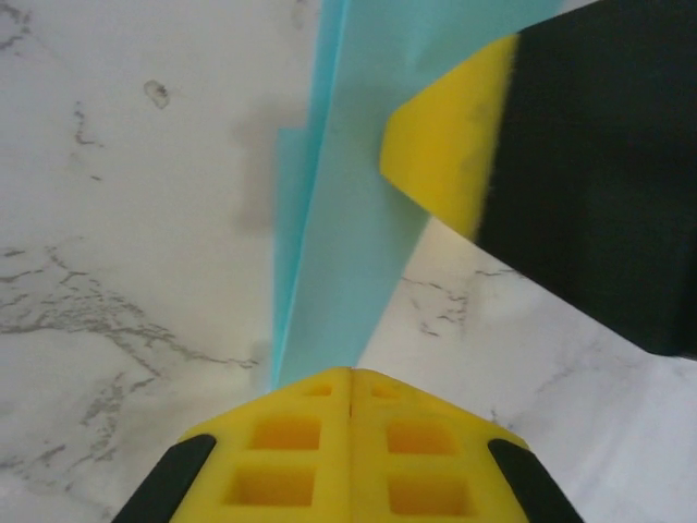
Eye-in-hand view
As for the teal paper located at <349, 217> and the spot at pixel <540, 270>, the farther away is the teal paper located at <349, 217>.
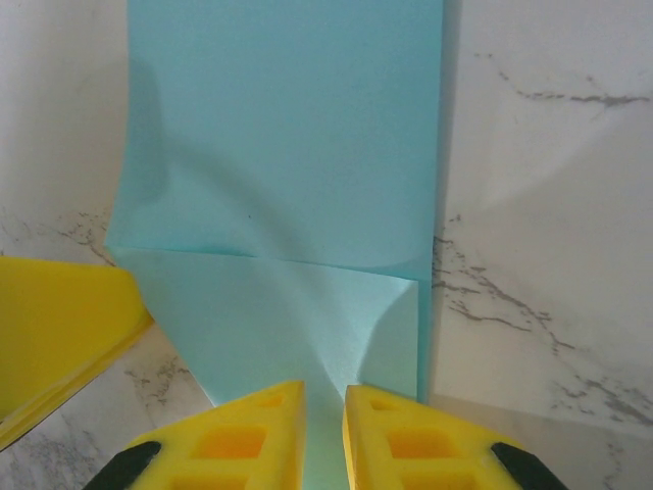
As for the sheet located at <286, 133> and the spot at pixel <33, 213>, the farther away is the spot at pixel <33, 213>.
